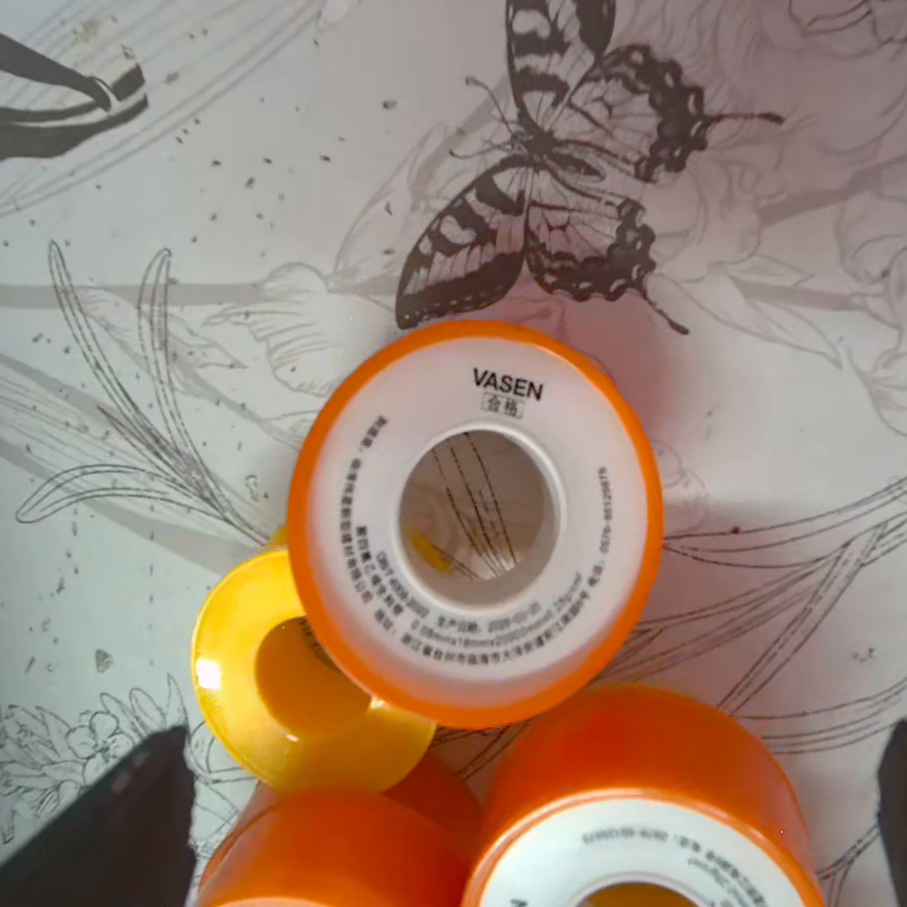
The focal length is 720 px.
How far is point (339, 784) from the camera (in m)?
0.165
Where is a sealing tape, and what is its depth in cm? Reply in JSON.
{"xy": [301, 726], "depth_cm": 16.6}
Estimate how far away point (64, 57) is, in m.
0.172
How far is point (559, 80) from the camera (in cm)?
15.6
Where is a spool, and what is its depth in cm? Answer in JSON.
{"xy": [615, 873], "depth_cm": 13.4}
